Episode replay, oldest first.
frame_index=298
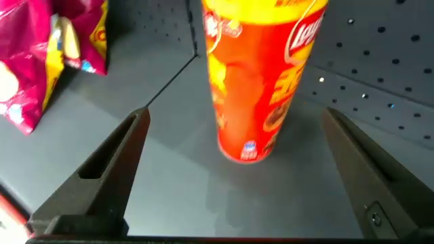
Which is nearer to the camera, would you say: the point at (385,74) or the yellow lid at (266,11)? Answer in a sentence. In this photo, of the point at (385,74) and the yellow lid at (266,11), the one closer to the camera is the yellow lid at (266,11).
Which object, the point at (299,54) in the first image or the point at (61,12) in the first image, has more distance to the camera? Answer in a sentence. Comparing how far the point at (299,54) in the first image and the point at (61,12) in the first image are from the camera, the farther is the point at (61,12) in the first image.
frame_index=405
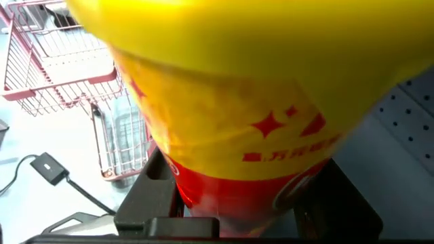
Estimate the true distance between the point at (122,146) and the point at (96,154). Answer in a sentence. A string stretched from the point at (122,146) to the point at (96,154) would measure 14.0 cm.
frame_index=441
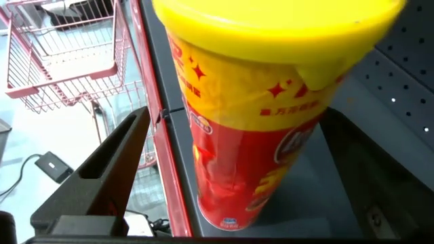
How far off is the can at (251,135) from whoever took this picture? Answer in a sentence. Looking through the camera, the can at (251,135) is about 7.8 cm away.
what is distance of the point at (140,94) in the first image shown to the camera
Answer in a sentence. By my estimate, the point at (140,94) in the first image shown is 30.9 cm from the camera.
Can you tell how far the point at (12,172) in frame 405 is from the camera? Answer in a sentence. By my estimate, the point at (12,172) in frame 405 is 120.6 cm from the camera.
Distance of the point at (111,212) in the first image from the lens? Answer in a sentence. The scene depth at the point at (111,212) in the first image is 7.8 cm.
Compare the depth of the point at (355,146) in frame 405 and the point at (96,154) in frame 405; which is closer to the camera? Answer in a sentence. Measured from the camera, the closer of the point at (355,146) in frame 405 and the point at (96,154) in frame 405 is the point at (355,146) in frame 405.
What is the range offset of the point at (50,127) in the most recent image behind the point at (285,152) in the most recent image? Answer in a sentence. How much farther the point at (50,127) in the most recent image is than the point at (285,152) in the most recent image from the camera: 126.9 cm.
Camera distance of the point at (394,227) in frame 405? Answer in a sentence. In camera coordinates, the point at (394,227) in frame 405 has a depth of 22.1 cm.
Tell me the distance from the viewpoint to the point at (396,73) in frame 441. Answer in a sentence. The photo places the point at (396,73) in frame 441 at a depth of 28.4 cm.
